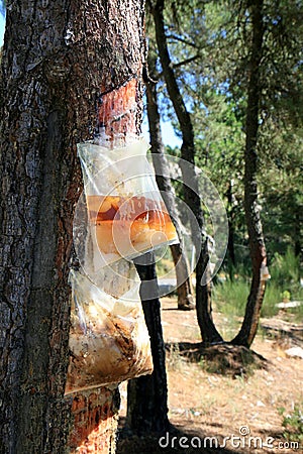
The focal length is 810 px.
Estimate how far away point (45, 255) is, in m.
1.714
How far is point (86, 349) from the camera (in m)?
1.653
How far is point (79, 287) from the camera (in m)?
1.674
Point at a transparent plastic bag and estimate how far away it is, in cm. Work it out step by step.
Position in the image: (119, 206)
Edges: (118, 147), (119, 258)
Size in the image = sqrt((119 - 118)^2 + (258 - 147)^2) = 111 px
Physical size: about 23.0 cm
Distance = focal length * physical size / size in the image = 810 * 23.0 / 111 = 167.8 cm
